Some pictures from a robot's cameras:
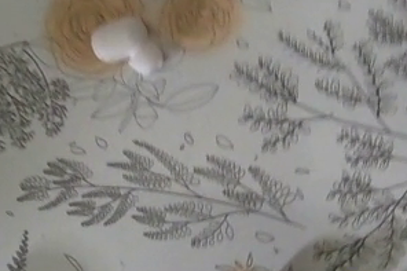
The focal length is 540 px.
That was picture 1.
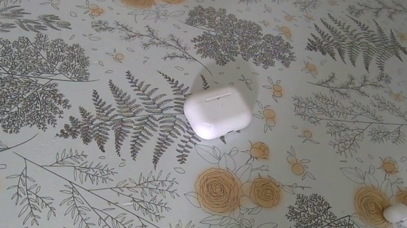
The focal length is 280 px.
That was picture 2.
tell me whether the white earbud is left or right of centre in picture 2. right
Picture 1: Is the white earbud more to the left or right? left
